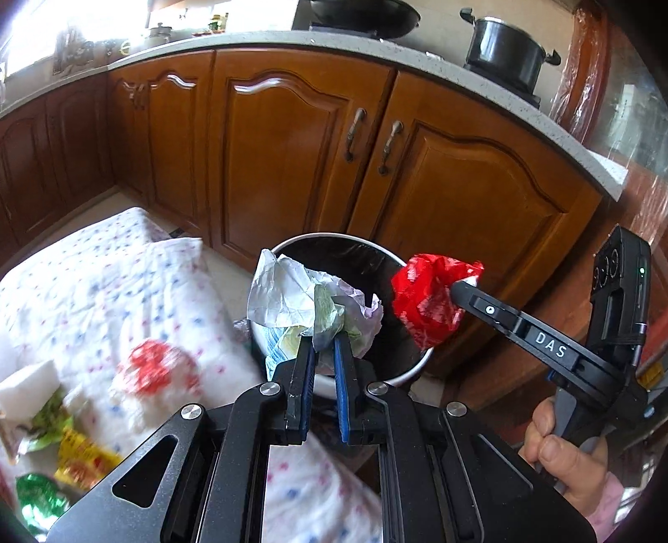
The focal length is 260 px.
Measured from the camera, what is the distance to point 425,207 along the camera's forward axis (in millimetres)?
451

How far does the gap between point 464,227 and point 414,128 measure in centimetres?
20.5

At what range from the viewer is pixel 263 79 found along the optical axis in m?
0.426

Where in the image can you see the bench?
(96, 284)

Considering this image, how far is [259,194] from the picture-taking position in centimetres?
62.3

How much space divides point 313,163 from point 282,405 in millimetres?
508

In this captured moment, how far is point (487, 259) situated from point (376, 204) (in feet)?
0.833

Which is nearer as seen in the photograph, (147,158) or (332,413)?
(332,413)

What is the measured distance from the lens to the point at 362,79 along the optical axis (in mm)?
352

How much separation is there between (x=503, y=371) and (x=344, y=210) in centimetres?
56.0

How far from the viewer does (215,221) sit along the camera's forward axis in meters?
0.780

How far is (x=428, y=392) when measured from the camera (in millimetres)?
701

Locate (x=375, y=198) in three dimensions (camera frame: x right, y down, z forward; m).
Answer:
(0.107, -0.150, 0.488)

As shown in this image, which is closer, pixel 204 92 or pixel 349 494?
pixel 349 494

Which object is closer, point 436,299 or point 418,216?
point 436,299

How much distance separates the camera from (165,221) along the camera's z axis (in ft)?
3.176

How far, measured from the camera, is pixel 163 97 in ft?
1.866

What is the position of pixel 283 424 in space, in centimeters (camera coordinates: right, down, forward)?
(-1.1, 4.3, 6.4)
